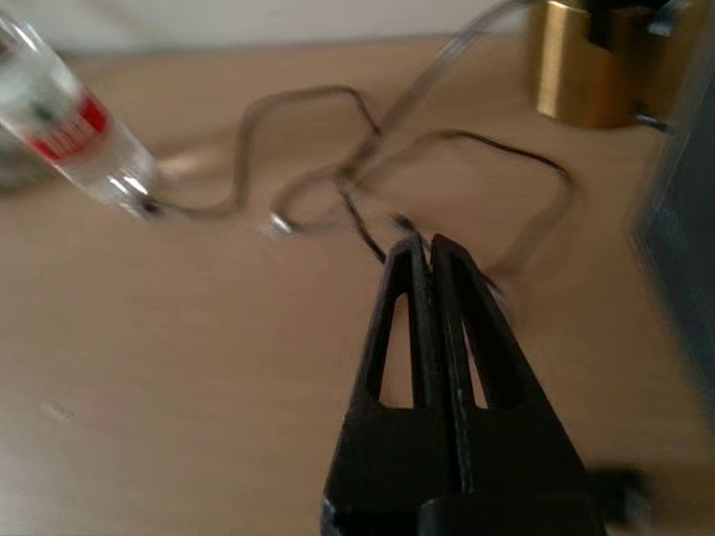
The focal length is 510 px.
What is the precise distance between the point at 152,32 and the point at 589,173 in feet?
1.564

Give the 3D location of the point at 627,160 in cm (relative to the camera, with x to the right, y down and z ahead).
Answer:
(20.5, -8.2, 37.9)

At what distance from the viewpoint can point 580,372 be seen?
31.9 centimetres

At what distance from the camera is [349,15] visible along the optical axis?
0.499m

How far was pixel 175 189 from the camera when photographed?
483 mm

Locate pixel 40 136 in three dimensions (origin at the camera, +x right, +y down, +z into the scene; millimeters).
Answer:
(-242, -100, 401)

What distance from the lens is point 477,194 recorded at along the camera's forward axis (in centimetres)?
39.9

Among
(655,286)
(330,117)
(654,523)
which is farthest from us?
(330,117)

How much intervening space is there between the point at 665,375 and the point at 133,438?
362 millimetres

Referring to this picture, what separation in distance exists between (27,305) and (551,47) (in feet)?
1.575

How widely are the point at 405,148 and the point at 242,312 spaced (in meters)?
0.192

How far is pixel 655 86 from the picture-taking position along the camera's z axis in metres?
0.364

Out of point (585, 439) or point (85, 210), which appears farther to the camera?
point (85, 210)

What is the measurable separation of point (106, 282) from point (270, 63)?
0.270 metres

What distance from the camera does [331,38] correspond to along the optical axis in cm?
52.7

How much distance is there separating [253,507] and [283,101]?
14.19 inches

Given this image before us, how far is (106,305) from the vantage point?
43.8 cm

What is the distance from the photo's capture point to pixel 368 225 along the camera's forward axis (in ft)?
1.346

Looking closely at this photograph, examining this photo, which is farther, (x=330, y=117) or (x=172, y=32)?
(x=172, y=32)

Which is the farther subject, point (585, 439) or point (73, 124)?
point (73, 124)

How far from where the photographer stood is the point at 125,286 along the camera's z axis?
442 millimetres

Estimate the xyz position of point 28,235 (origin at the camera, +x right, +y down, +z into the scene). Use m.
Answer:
(-0.313, -0.031, 0.499)

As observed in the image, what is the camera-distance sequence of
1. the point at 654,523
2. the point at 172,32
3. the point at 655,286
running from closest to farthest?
the point at 654,523 → the point at 655,286 → the point at 172,32
